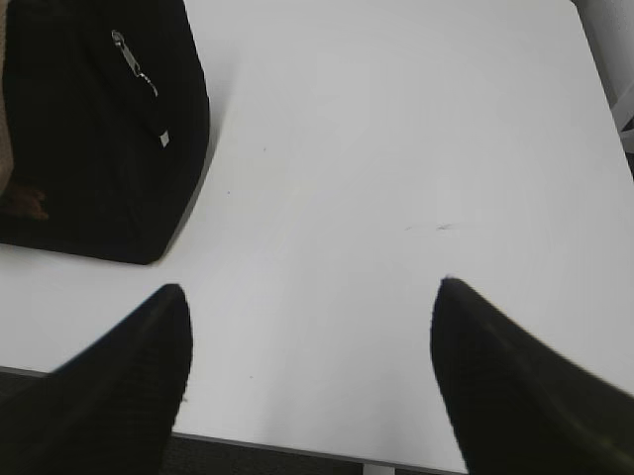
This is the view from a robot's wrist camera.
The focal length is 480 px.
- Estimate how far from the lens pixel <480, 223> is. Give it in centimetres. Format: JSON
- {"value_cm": 43.1}
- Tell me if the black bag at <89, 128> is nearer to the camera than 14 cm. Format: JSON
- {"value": false}
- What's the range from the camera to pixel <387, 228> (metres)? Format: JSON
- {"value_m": 0.423}
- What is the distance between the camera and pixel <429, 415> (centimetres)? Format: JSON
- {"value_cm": 34.0}
